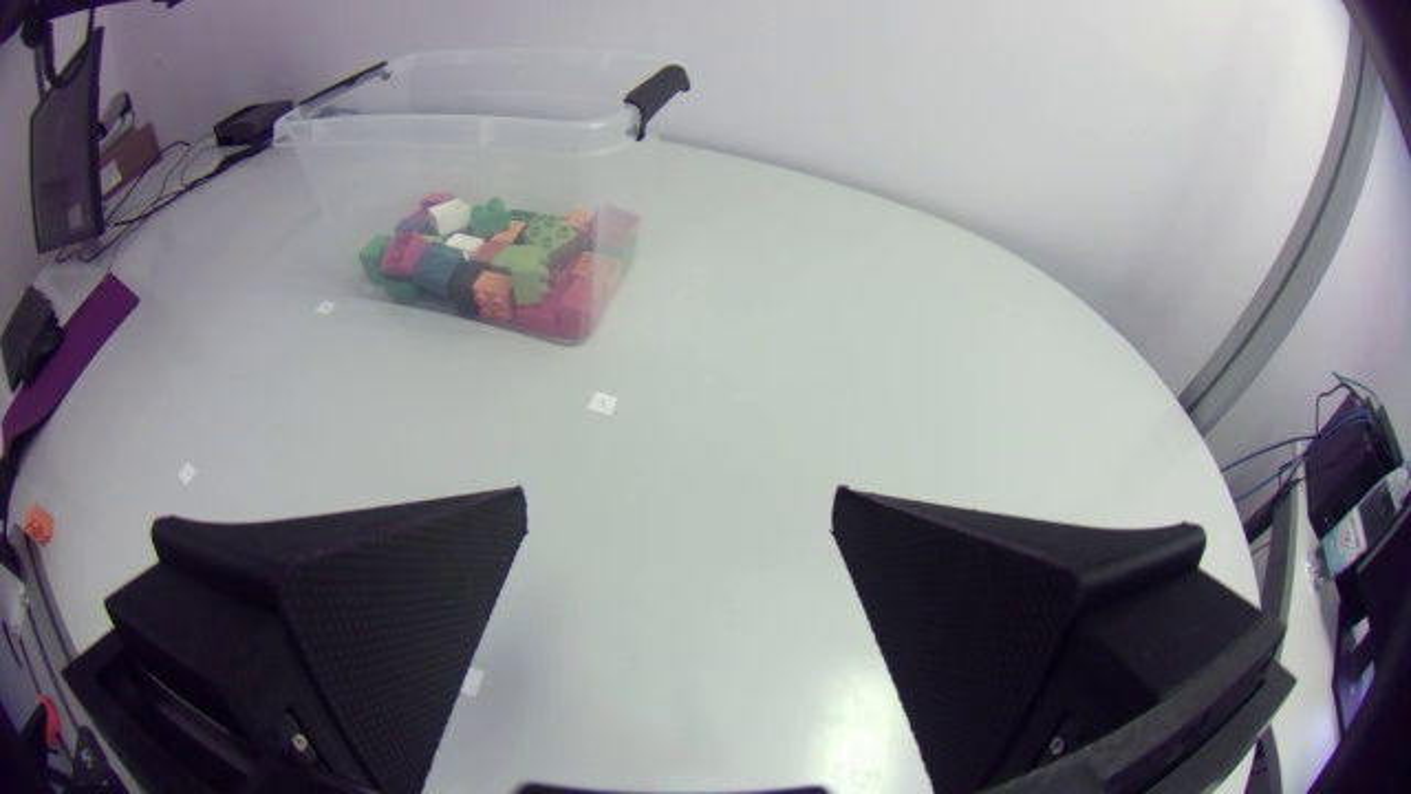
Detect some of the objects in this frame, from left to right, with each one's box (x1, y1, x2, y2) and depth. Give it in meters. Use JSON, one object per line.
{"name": "clear plastic bin", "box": [273, 51, 688, 342], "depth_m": 0.260}
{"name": "colorful toy block", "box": [381, 234, 430, 280], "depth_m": 0.330}
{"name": "colorful toy block", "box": [412, 245, 465, 298], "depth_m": 0.335}
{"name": "colorful toy block", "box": [426, 198, 472, 236], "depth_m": 0.285}
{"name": "colorful toy block", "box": [448, 262, 485, 318], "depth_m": 0.330}
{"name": "colorful toy block", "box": [470, 196, 509, 238], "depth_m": 0.282}
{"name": "colorful toy block", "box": [472, 271, 514, 324], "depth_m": 0.337}
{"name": "colorful toy block", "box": [494, 245, 549, 304], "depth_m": 0.308}

